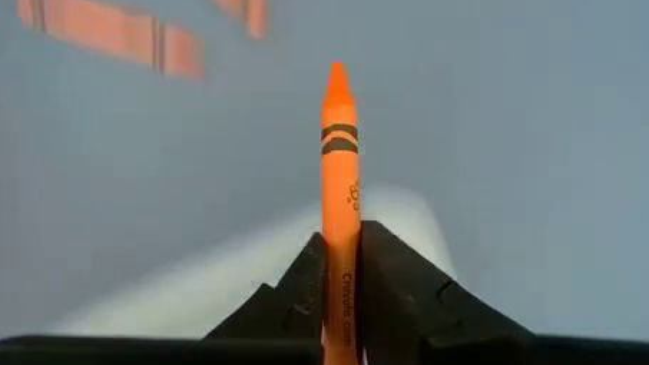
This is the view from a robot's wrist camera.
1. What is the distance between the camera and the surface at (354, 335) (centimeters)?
That's 8.8 centimeters.
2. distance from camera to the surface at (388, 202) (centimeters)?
About 25.6 centimeters.
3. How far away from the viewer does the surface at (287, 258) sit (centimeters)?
Looks like 24.9 centimeters.
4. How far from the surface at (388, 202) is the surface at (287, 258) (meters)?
About 0.062 meters, straight-line.
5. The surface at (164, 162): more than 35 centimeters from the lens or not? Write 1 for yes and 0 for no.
0
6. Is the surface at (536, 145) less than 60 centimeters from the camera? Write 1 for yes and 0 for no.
1
